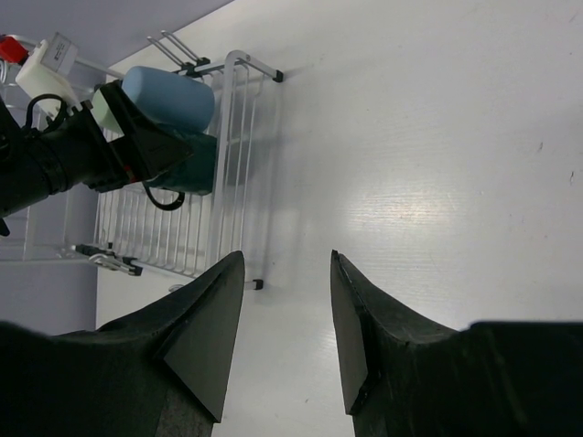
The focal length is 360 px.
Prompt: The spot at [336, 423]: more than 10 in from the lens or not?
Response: yes

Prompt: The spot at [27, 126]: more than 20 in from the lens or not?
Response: no

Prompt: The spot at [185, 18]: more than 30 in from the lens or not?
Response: no

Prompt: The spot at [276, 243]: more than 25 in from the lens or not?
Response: no

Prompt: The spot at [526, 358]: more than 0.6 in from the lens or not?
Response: yes

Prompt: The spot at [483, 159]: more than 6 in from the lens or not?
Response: yes

